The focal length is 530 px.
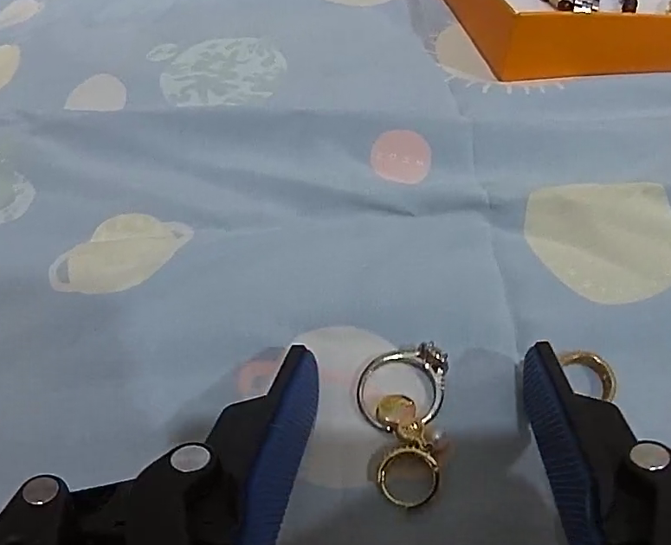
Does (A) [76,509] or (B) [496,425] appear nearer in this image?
(A) [76,509]

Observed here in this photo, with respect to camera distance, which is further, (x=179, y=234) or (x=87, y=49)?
(x=87, y=49)

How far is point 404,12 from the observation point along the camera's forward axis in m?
0.218

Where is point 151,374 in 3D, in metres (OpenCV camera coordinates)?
(-0.048, 0.027, 0.131)

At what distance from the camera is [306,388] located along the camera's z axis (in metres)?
0.115

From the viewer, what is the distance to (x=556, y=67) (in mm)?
185

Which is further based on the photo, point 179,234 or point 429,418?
point 179,234

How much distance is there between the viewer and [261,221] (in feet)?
0.513

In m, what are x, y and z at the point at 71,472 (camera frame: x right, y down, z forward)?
(-0.067, 0.051, 0.116)

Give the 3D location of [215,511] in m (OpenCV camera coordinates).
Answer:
(-0.020, 0.038, 0.077)

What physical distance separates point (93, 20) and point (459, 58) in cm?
18.5

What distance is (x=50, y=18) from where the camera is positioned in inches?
9.47

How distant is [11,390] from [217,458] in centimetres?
8.4

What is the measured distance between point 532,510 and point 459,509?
0.055 ft

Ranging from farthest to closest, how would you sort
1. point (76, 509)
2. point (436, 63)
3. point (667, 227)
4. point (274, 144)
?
point (436, 63), point (274, 144), point (667, 227), point (76, 509)

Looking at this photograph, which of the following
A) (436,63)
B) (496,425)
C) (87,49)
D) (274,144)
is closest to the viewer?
(496,425)

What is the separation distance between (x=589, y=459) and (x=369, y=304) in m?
0.074

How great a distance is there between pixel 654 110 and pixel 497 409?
0.142 metres

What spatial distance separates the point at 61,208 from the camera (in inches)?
6.44

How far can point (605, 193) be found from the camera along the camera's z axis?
0.155 meters

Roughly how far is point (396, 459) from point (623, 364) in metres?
0.064

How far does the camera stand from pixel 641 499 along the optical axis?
0.066 metres

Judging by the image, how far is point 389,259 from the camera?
147 millimetres
